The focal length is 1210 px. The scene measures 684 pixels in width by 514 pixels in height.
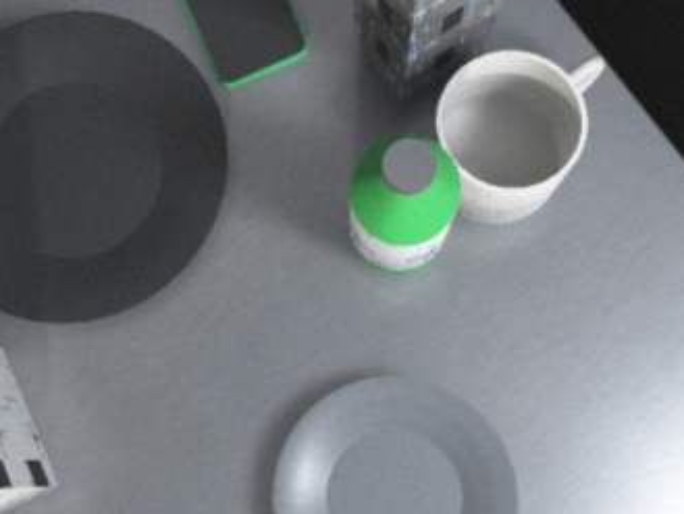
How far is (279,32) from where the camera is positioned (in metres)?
0.857

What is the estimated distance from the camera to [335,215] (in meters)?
0.842

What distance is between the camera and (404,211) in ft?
2.281

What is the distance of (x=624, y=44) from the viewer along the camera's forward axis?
1.334 meters

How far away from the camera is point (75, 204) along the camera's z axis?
33.07 inches

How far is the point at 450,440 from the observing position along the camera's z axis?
807mm

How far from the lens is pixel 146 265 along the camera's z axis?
2.700 ft

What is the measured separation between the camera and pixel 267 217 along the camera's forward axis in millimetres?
842
